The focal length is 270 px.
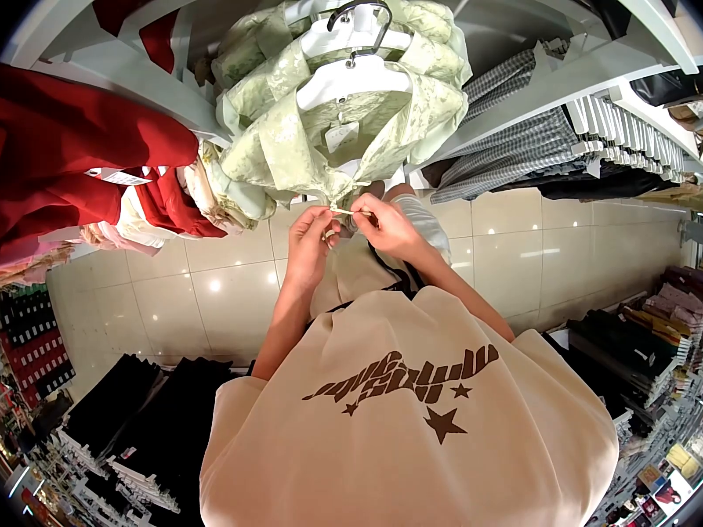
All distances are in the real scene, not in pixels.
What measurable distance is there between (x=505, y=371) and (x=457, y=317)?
116mm

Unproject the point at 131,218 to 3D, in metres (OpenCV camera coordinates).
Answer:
(-0.604, -0.126, 0.556)

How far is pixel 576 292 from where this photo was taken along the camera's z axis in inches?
71.16

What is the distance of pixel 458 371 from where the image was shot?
27.8 centimetres

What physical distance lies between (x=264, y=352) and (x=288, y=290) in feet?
0.41

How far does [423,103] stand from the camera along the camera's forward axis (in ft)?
1.01

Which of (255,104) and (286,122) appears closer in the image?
(286,122)

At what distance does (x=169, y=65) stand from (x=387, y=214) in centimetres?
40.3

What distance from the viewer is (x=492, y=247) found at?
1508 millimetres

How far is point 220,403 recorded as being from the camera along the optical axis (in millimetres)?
354

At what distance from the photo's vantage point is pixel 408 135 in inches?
13.78

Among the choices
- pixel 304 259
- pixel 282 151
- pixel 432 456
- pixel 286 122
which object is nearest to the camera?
pixel 432 456

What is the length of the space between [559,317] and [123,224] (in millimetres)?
2615

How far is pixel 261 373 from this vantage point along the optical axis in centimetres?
43.4

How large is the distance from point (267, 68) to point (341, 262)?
1.222 feet

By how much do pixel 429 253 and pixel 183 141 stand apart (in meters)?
0.39

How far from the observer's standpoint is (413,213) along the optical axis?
2.472ft

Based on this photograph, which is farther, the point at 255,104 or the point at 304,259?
the point at 304,259

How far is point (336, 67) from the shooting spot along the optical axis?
0.714ft

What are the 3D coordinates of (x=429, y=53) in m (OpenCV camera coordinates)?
(0.106, -0.299, 0.288)

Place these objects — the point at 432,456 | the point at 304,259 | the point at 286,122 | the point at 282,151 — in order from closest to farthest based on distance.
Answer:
the point at 432,456, the point at 286,122, the point at 282,151, the point at 304,259

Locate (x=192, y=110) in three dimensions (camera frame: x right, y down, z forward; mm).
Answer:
(-227, -216, 291)

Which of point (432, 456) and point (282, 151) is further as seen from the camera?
point (282, 151)
